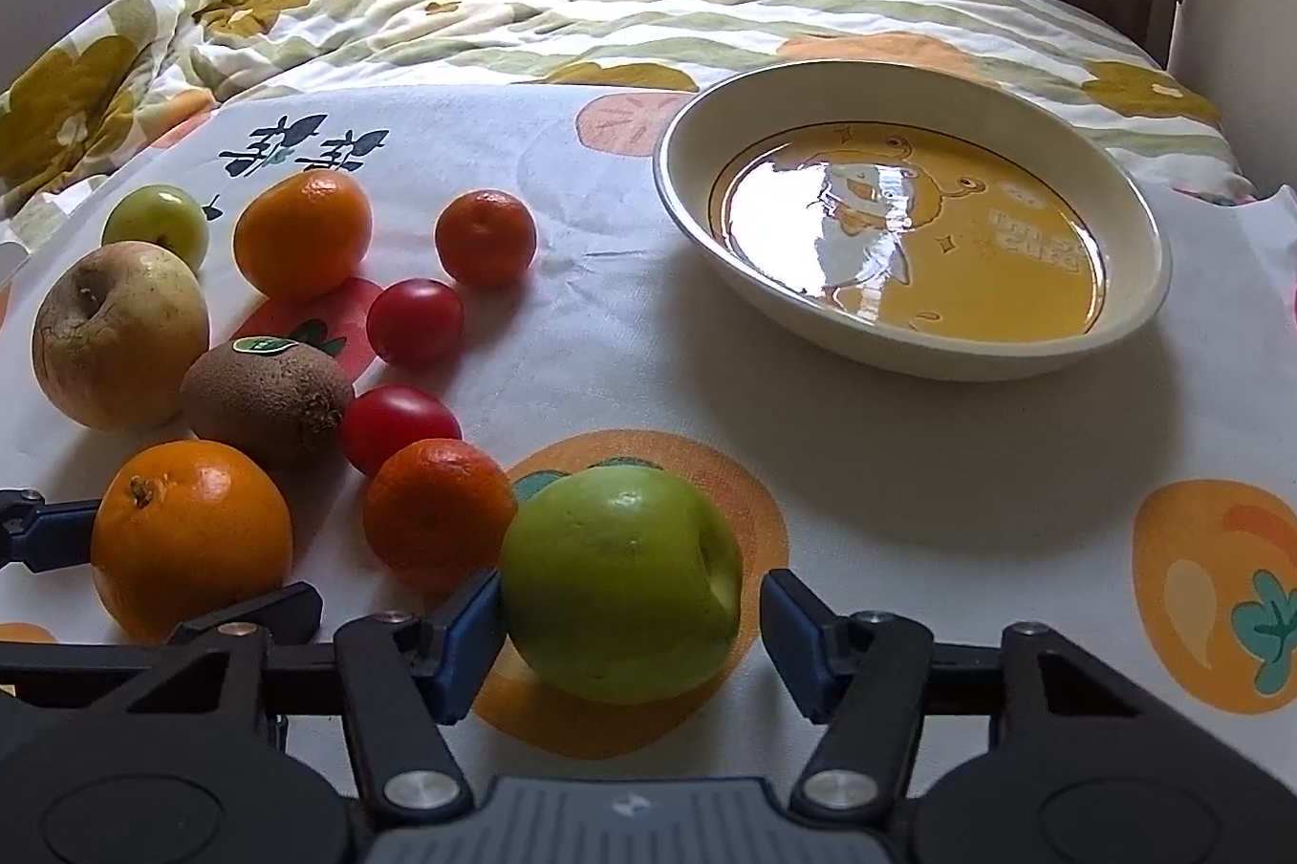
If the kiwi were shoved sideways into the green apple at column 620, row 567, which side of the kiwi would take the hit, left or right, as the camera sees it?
Right.
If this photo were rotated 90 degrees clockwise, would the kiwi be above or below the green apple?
Above.
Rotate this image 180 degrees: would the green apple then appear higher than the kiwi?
Yes.
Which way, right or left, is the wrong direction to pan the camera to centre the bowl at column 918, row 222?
Left.
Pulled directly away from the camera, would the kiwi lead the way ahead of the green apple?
Yes.
